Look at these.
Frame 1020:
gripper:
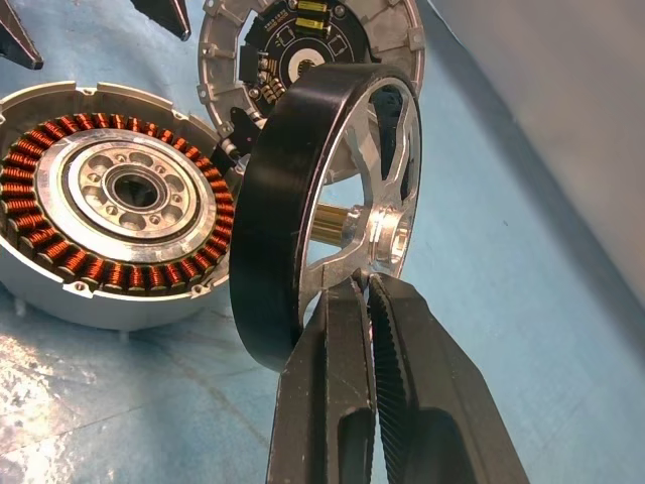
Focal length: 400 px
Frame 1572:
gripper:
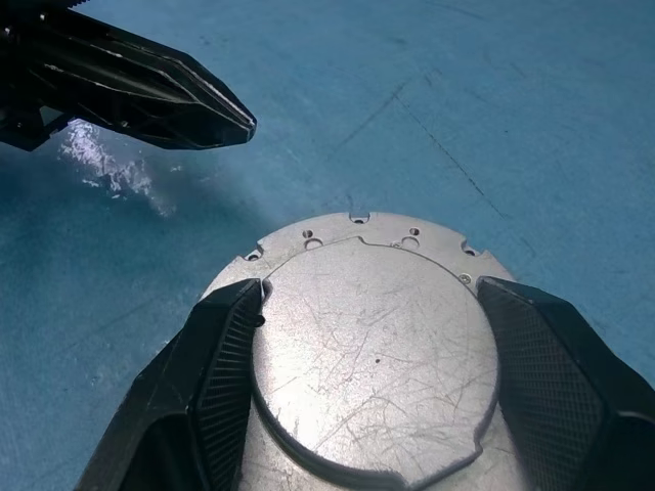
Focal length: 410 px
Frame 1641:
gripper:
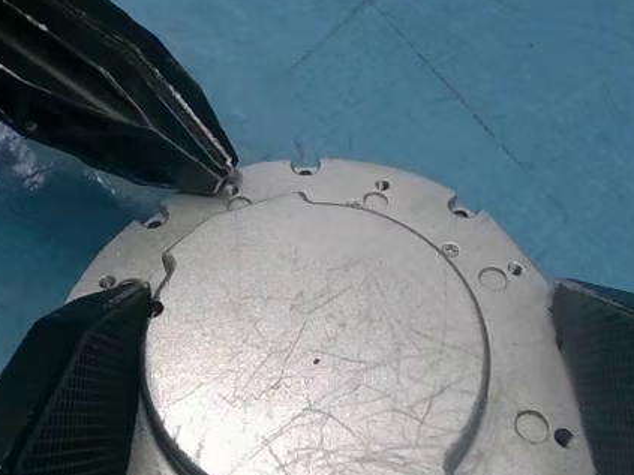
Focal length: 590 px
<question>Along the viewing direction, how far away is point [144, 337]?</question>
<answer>9.3 centimeters.</answer>
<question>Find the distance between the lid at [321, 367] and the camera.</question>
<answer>9.0 centimeters.</answer>
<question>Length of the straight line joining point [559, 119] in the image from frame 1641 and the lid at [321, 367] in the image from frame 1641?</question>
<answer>14.0 centimeters.</answer>
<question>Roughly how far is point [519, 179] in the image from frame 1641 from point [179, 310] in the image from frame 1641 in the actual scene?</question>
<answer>12.0 centimeters.</answer>
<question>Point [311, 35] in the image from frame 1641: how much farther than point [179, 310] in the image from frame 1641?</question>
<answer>11.5 centimeters.</answer>
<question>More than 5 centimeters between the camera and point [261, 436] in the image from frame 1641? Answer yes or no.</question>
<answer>Yes.</answer>
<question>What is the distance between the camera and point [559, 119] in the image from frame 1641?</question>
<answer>19.2 centimeters.</answer>
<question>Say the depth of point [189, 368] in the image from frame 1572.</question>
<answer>6.7 centimeters.</answer>
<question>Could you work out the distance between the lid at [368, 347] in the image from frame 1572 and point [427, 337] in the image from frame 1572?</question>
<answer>1.4 centimeters.</answer>
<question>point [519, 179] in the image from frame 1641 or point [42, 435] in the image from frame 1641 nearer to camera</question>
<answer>Point [42, 435] in the image from frame 1641.</answer>
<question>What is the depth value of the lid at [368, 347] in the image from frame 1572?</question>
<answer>9.0 centimeters.</answer>
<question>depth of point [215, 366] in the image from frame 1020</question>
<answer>16.4 centimeters.</answer>
